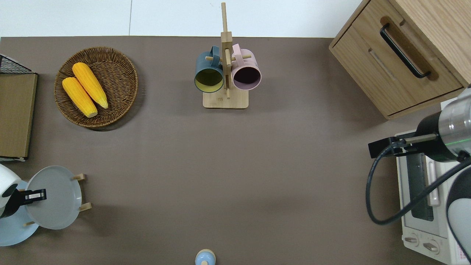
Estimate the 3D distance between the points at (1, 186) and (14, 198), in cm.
7.1
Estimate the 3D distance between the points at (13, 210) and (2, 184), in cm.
9.2
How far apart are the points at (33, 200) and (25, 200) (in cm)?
5.9
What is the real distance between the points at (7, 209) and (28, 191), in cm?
9.7
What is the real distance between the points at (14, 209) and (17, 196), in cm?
2.8
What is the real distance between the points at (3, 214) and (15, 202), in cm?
3.0
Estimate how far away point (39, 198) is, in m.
0.63
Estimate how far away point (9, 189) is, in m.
0.52
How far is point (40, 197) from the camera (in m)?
0.63
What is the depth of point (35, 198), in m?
0.66
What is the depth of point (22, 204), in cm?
61.4
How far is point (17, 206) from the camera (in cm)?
58.1
